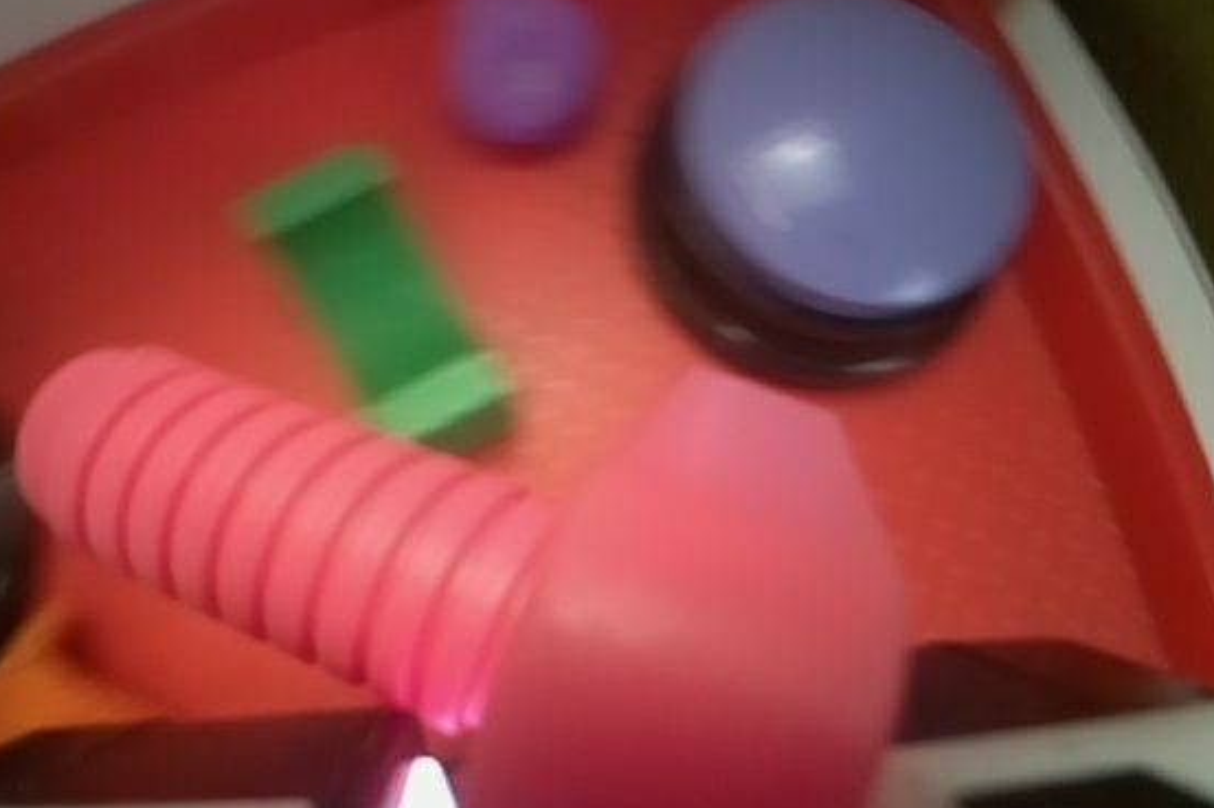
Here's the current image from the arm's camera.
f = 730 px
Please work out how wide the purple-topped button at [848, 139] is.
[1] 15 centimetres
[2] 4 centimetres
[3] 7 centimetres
3

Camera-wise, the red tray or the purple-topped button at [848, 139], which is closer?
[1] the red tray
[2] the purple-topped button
2

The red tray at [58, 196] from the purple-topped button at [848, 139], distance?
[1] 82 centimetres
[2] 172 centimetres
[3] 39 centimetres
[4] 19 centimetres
4

